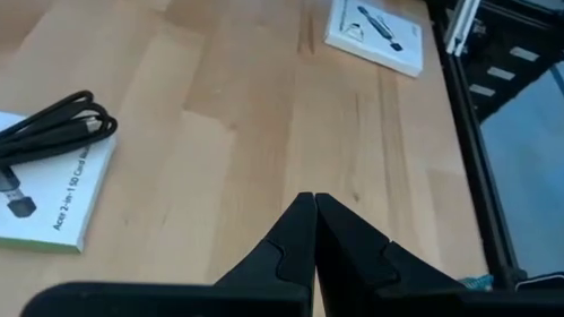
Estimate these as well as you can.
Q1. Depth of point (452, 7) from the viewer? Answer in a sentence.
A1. The depth of point (452, 7) is 53.4 cm.

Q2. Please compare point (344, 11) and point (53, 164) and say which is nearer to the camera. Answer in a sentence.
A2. Comparing how far point (344, 11) and point (53, 164) are from the camera, the nearer is point (53, 164).

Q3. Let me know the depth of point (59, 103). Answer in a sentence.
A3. The camera is separated from point (59, 103) by 23.7 cm.

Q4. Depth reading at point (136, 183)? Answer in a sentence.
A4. Point (136, 183) is at a depth of 26.0 cm.

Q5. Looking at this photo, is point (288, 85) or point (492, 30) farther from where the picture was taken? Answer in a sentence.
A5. Between point (288, 85) and point (492, 30), the greater distance from the camera belongs to point (492, 30).

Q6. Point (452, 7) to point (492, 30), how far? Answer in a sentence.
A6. The direct distance between point (452, 7) and point (492, 30) works out to 8.4 cm.

